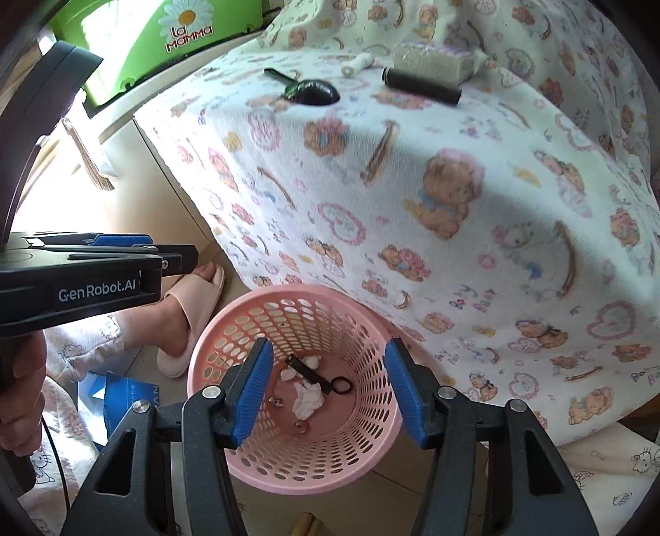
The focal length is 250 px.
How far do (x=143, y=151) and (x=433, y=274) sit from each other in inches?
17.21

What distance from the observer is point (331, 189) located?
0.128 meters

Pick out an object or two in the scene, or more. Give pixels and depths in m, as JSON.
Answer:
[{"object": "perforated pink plastic basket", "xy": [248, 330], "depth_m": 0.329}]

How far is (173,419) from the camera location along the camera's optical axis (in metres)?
0.062

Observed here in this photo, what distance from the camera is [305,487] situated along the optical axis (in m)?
0.187

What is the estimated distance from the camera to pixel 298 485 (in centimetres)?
19.2

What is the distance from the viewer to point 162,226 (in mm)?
402

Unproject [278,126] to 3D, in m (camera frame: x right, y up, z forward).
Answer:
(-0.026, 0.077, 0.111)

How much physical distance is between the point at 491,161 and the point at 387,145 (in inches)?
1.81

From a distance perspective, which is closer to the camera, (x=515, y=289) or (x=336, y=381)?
(x=515, y=289)

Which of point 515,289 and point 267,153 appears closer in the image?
point 515,289

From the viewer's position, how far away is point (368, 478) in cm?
34.7

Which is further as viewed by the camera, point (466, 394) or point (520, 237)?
point (466, 394)

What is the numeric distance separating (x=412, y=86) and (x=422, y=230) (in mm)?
95

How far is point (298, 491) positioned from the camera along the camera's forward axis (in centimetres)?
18.3

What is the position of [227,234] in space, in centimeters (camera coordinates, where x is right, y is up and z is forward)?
(-13.3, 5.6, 30.8)

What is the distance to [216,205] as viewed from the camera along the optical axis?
25.0 cm

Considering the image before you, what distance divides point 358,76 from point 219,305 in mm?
509
